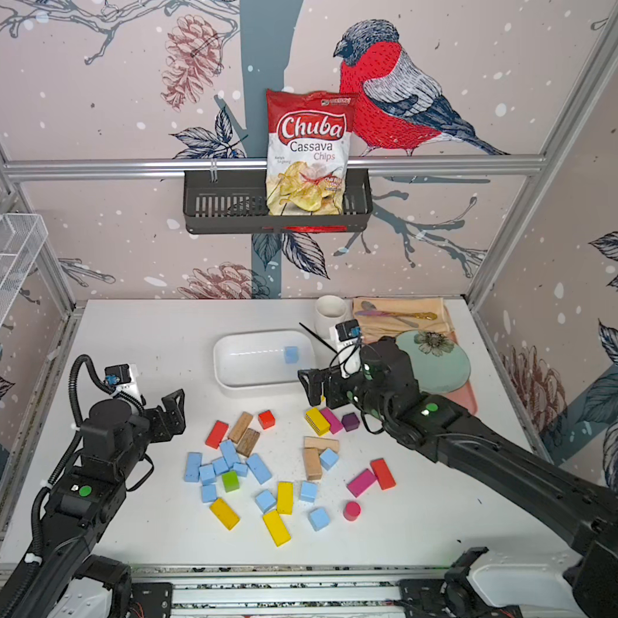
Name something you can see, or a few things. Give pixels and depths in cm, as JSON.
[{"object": "blue cube near beige", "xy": [327, 459], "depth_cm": 89.7}, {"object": "blue cube", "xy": [308, 493], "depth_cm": 87.0}, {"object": "long yellow block", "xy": [273, 518], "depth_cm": 84.0}, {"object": "blue cube", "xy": [318, 519], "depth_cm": 82.9}, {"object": "green cube", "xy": [232, 481], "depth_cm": 87.7}, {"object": "iridescent cutlery on napkin", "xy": [369, 309], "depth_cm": 119.0}]
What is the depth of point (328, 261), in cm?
118.2
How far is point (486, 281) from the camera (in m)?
1.198
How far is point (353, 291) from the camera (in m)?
1.249
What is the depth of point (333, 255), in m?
1.166
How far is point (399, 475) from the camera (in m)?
0.893
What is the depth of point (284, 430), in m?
0.965
